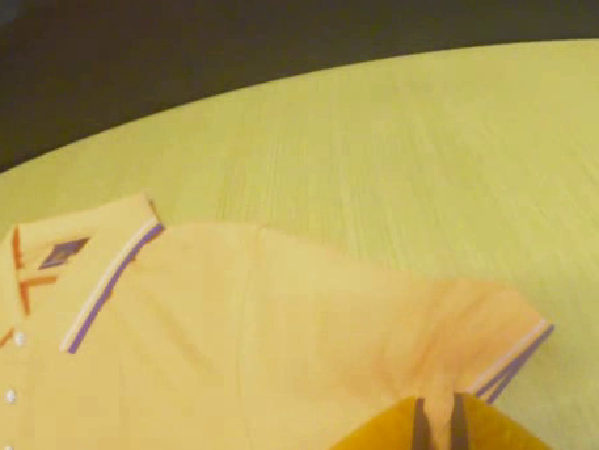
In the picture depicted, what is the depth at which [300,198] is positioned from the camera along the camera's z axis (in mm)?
233

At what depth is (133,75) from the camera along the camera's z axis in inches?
13.98

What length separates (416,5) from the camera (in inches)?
11.92

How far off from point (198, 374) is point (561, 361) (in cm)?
15.3

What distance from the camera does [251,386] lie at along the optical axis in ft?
0.54

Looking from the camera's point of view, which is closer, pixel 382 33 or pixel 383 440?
pixel 383 440

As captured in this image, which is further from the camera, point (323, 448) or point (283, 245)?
point (283, 245)

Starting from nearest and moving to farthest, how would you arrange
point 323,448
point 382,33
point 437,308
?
point 323,448
point 437,308
point 382,33

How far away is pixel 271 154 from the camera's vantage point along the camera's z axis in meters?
0.28

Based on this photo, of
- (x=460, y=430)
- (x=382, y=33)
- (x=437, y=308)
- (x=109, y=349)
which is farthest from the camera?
(x=382, y=33)

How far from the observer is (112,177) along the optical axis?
1.063 feet

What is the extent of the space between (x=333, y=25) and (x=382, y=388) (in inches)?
12.48

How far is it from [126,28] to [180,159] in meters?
0.15

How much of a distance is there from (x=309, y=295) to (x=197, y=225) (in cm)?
9.6

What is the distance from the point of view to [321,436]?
140 millimetres

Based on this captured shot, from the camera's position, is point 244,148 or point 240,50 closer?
point 244,148

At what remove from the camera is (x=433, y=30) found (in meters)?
0.32

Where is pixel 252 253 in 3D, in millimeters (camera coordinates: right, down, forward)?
(-25, 17, 217)

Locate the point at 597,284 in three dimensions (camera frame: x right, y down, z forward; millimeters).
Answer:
(121, 29, 140)

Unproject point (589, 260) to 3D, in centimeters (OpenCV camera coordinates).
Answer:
(12.4, 1.8, 14.9)

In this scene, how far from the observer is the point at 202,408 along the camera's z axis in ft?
0.54

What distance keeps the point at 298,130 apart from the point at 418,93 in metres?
0.09

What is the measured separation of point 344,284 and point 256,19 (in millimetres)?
268
